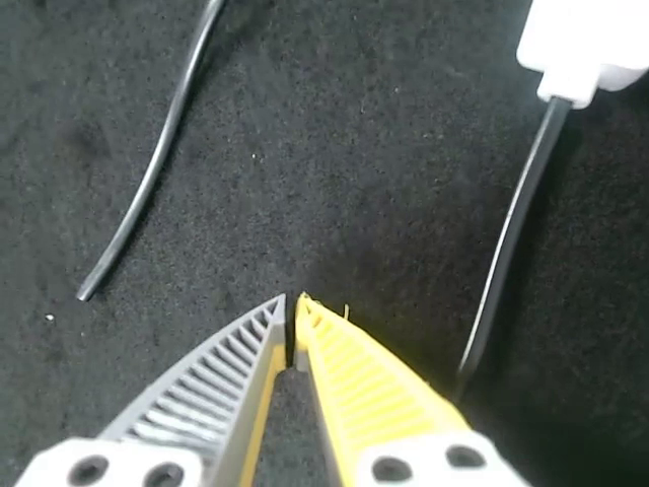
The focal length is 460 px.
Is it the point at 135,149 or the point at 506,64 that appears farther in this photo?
the point at 135,149

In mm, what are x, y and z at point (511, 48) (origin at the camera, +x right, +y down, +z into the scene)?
(52, -50, 123)

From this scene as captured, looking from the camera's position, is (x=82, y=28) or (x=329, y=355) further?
(x=82, y=28)

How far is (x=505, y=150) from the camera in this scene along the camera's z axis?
0.12 meters

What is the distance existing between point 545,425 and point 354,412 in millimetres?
60

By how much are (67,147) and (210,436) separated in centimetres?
12.3

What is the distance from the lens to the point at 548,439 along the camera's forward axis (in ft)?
0.39

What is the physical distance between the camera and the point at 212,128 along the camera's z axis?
0.15 metres

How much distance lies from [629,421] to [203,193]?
0.434 ft

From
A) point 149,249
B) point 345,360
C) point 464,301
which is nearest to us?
point 345,360

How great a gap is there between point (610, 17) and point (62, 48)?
16.7 centimetres

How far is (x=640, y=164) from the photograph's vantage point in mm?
115

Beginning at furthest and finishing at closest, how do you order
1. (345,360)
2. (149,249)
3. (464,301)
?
(149,249)
(464,301)
(345,360)

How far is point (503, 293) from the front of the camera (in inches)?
4.82

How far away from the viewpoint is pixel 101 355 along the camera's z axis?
15.6 cm

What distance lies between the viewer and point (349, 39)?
0.442ft

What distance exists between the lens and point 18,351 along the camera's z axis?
0.543 ft

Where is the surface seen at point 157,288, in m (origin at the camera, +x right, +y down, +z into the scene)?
(-0.051, 0.016, 0.151)

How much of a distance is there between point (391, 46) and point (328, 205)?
48 mm

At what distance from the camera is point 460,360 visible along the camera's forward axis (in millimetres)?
125

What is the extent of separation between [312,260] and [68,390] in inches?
3.87

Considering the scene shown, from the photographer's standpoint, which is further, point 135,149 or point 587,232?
point 135,149

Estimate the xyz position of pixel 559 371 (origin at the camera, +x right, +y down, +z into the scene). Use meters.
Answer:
(0.063, 0.034, 0.119)
